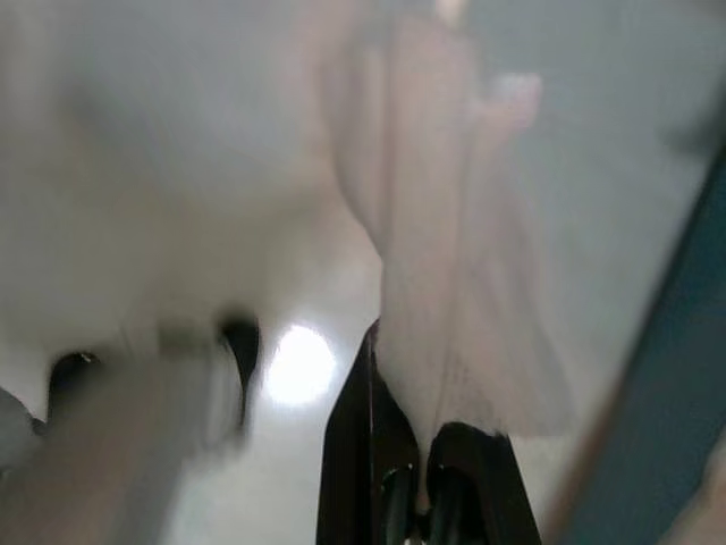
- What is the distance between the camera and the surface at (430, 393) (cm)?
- 7.6 cm.
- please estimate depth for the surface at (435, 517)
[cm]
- 7.1 cm.
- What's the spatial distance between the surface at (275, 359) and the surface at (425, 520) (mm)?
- 707 mm.
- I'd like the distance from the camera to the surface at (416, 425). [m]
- 0.070 m.
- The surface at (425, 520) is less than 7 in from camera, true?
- Yes.
